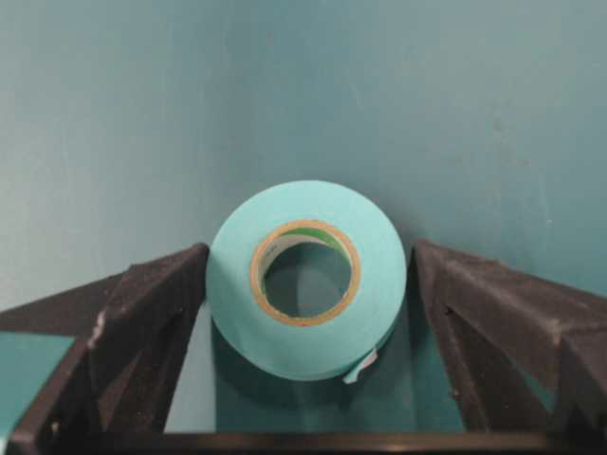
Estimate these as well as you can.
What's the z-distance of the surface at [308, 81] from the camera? 198 millimetres
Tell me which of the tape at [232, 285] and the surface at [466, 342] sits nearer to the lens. The surface at [466, 342]
